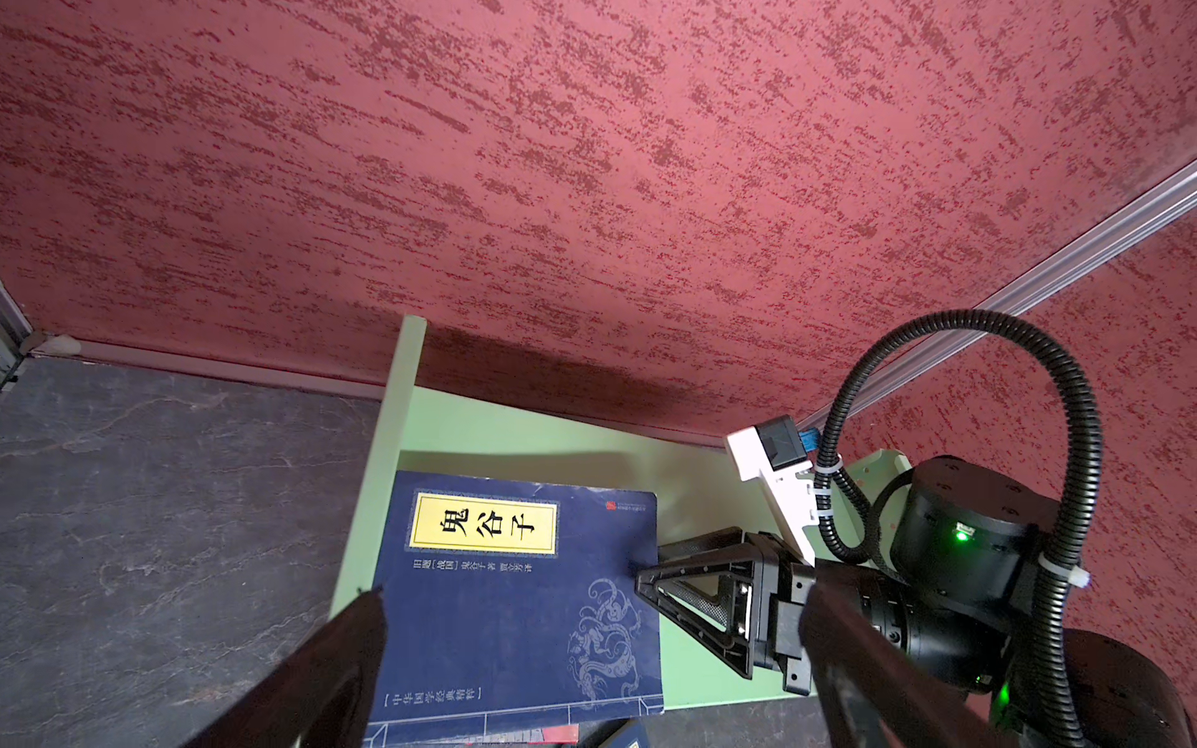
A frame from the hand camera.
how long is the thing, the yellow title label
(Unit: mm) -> 91 mm
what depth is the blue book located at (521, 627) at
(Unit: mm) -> 256 mm
